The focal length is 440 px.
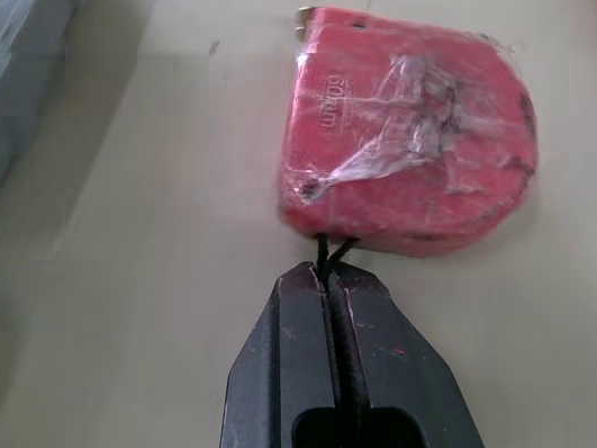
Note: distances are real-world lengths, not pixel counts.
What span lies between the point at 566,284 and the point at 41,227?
123mm

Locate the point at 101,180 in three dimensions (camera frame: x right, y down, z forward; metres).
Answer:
(-0.047, -0.010, 0.104)

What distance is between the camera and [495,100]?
105mm

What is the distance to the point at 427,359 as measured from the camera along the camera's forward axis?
6.6 centimetres

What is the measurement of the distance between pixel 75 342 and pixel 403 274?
0.074 metres

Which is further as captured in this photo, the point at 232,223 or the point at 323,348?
the point at 232,223

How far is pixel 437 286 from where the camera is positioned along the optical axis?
10.3cm

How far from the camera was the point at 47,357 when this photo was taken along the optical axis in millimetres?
89

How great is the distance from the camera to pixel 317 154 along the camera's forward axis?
3.76 inches

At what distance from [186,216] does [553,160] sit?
9.6 centimetres

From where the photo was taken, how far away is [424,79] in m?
0.104

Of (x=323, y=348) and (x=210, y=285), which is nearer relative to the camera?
(x=323, y=348)

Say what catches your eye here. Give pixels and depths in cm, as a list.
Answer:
- red tape measure (410, 142): 9.7 cm

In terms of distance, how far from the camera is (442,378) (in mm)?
63

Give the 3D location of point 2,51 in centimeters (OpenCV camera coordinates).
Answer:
(-6.5, -3.8, 9.6)

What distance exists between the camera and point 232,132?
0.113 metres

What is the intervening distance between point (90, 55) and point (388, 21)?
77 mm

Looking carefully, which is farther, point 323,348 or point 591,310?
point 591,310
